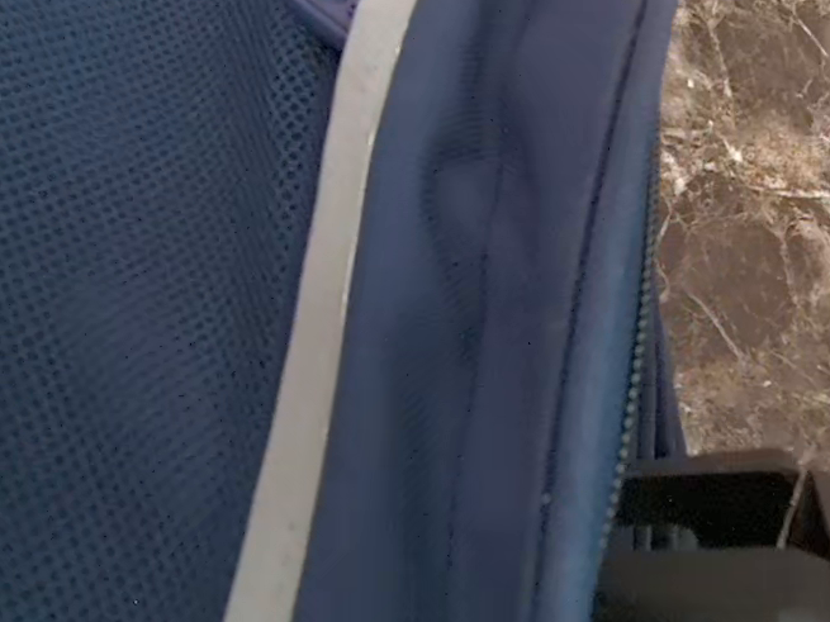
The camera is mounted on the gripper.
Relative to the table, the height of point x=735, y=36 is 0.0 centimetres.
